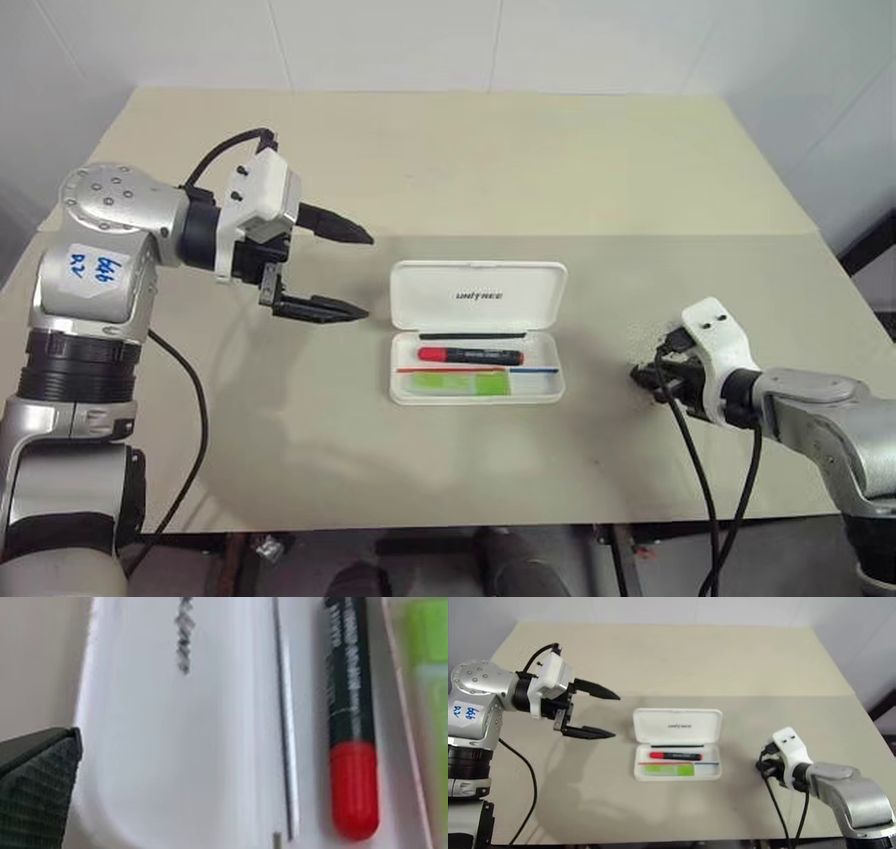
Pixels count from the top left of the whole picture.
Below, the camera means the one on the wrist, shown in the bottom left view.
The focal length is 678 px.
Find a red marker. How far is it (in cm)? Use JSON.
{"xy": [345, 711], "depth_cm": 24.8}
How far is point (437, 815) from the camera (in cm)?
22.7
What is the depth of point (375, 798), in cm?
23.2
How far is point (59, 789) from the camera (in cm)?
9.3
